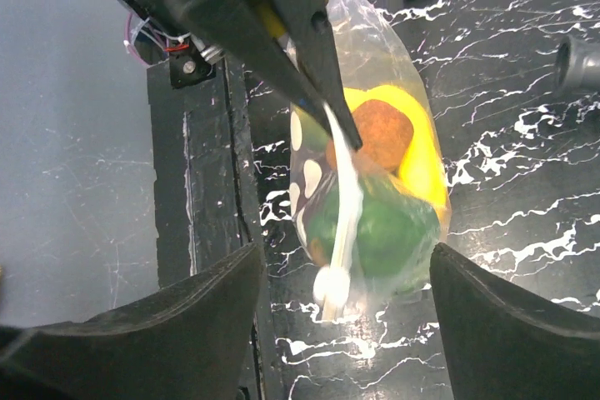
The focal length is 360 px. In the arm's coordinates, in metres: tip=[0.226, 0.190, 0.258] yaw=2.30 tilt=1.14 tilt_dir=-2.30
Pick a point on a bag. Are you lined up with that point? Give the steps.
Bag: at (370, 246)
Going straight down, the gripper lands at: (349, 252)
Error right in the image ~ 0.005 m
Error up in the image ~ 0.005 m
Image right, in the arm's axes = (cos(yaw), sin(yaw)) = (cos(2.30), sin(2.30)) = (-0.666, 0.746)
Image up, in the arm's axes = (-sin(yaw), cos(yaw)) = (-0.746, -0.666)
Move = error right * image right + error up * image up = 0.005 * (-0.666, 0.746) + 0.005 * (-0.746, -0.666) = (-0.007, 0.000) m
New position = tip + move = (0.226, 0.190) + (-0.007, 0.000) = (0.219, 0.190) m
Distance to move = sqrt((-0.007)**2 + 0.000**2) = 0.007 m
Lined up (within 0.02 m)? 0.007 < 0.02, so yes
